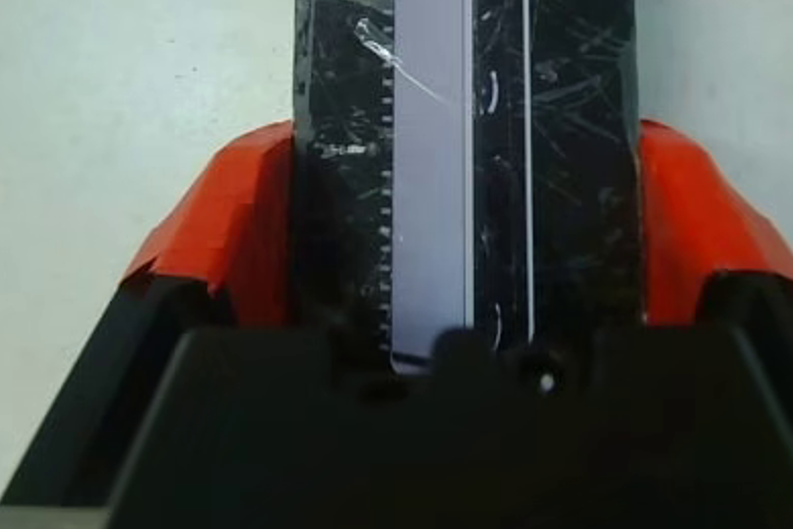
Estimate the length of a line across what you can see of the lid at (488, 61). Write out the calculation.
True size ≈ 6.1 cm
Edges: (295, 68), (632, 56)
Size in pixels = √((632 − 295)² + (68 − 56)²) = 337 px
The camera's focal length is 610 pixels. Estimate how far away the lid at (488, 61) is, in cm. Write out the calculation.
Distance = focal length × true size ÷ size in pixels = 610 × 6.1 ÷ 337 = 11.0 cm
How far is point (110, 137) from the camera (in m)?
0.138
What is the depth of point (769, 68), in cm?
13.1
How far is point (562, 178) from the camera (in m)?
0.104
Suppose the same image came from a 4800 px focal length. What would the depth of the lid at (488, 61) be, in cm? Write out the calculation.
Distance = focal length × true size ÷ size in pixels = 4800 × 6.1 ÷ 337 = 86.9 cm
